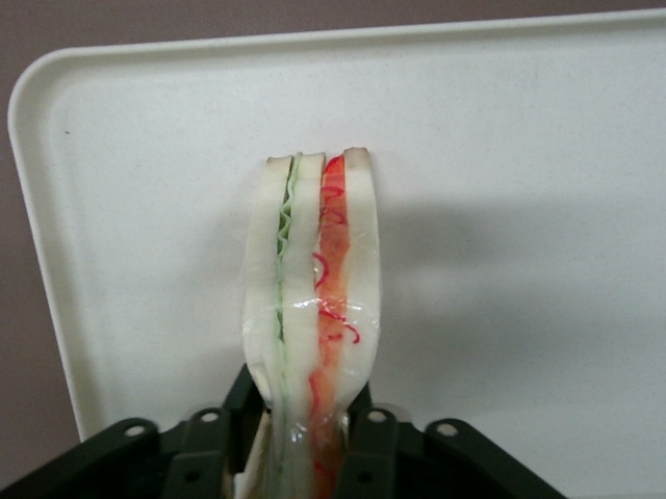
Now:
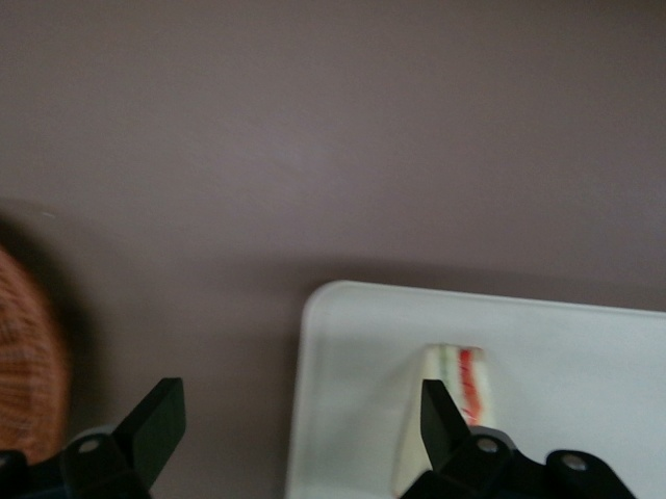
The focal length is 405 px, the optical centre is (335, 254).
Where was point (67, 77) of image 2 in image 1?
out of view
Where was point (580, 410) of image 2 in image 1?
[575, 241]
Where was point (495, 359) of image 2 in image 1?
[401, 168]
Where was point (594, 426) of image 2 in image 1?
[606, 267]
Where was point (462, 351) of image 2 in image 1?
[331, 160]
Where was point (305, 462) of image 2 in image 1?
[108, 401]
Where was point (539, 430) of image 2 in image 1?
[505, 290]
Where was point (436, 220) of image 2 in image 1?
out of view
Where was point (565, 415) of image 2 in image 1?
[549, 254]
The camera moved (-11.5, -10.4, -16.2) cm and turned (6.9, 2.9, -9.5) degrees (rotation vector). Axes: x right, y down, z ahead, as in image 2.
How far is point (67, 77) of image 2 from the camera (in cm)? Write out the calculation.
Same point in image 1: out of view, so can't triangulate
Depth ~ 32.1 cm
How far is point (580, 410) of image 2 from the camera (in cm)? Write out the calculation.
Same point in image 1: (575, 241)
Lens distortion: small
Corrected for the turn = (575, 241) rotated by (-6.9, -2.9, 9.5) degrees = (545, 327)
Shift in y = 327 - 410 = -83 px
Pixels from centre = 327 - 254 = 73 px
Depth = (focal length * move down - pixels from centre * move ahead) / shift = (405 * (-10.4) - 73 * (-16.2)) / (-83) = (-4212 - (-1182.6)) / (-83) = -3029.4 / (-83) = 36.5 cm
